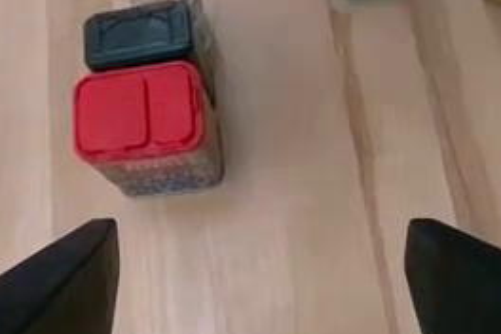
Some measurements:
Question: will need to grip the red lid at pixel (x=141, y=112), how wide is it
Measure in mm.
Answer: 64 millimeters or so.

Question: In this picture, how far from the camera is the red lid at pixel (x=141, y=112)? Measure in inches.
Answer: Roughly 11.9 inches.

